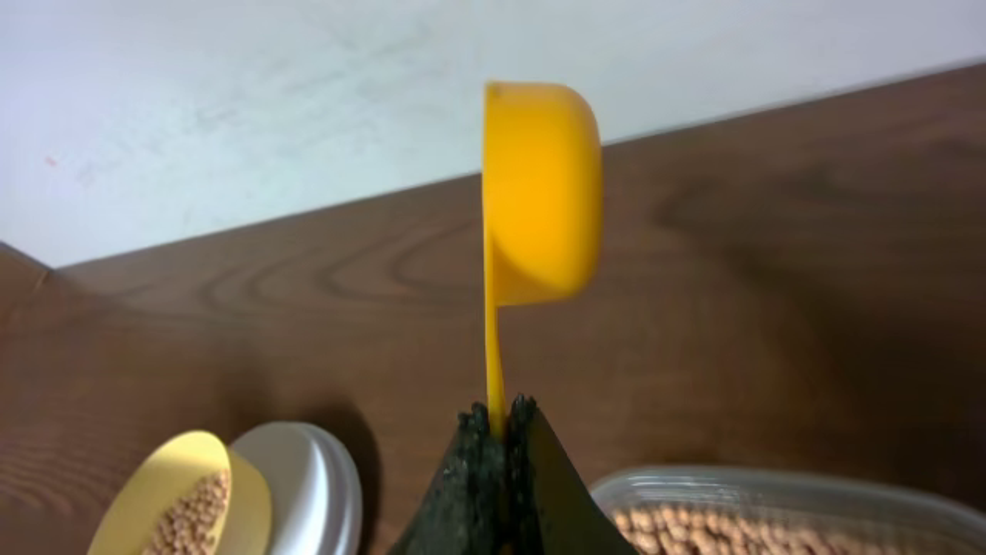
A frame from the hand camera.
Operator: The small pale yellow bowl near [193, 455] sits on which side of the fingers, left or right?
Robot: Left for the small pale yellow bowl near [193, 455].
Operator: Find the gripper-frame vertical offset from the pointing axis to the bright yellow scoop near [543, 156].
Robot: It's 0.05 meters up.
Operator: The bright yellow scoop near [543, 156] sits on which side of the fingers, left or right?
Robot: Right for the bright yellow scoop near [543, 156].
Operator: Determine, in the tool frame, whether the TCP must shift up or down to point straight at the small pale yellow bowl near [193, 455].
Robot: It's down.
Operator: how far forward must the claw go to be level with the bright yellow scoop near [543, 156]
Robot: About 0.05 meters.
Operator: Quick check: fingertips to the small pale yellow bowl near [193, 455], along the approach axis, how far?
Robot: It's 0.18 meters.
